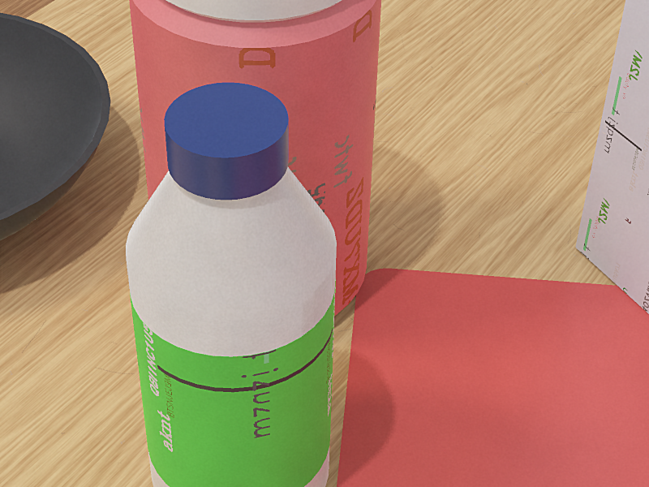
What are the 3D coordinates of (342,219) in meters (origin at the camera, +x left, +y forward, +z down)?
(-0.006, 0.417, -0.008)

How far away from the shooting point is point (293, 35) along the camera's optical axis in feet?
1.18

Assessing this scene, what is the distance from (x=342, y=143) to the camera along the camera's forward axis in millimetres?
395

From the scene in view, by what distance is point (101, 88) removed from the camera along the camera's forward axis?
0.49 meters

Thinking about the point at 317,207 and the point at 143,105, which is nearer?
the point at 317,207

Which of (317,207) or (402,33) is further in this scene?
(402,33)

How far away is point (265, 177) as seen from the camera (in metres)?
0.31

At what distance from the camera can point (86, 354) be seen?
0.44 m

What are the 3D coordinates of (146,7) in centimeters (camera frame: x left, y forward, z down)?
(5.1, 37.0, -6.7)

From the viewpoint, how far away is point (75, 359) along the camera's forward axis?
0.44 meters

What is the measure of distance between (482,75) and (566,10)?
0.07 metres

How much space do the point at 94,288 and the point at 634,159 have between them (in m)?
0.19

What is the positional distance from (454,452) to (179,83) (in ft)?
0.47

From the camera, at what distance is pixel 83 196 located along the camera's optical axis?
0.50 metres

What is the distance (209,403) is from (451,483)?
0.10 metres

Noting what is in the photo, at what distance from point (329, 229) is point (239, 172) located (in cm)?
4.4

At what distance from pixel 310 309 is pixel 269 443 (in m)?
0.05

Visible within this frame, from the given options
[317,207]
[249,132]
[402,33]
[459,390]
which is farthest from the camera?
[402,33]

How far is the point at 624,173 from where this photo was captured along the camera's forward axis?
0.44m

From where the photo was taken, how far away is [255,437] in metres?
0.35

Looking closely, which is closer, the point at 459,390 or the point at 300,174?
the point at 300,174

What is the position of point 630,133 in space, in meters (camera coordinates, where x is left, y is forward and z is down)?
(-0.101, 0.429, -0.036)

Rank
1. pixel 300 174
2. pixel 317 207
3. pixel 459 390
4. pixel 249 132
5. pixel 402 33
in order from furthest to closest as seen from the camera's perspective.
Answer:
pixel 402 33, pixel 459 390, pixel 300 174, pixel 317 207, pixel 249 132
